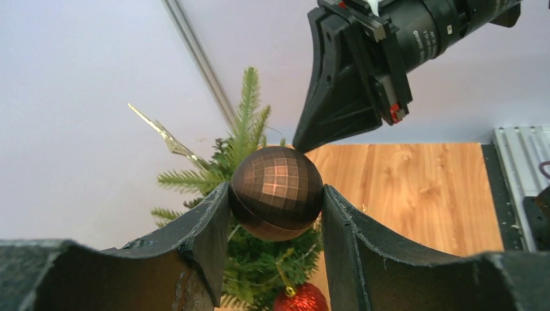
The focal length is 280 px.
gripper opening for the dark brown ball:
4.3 centimetres
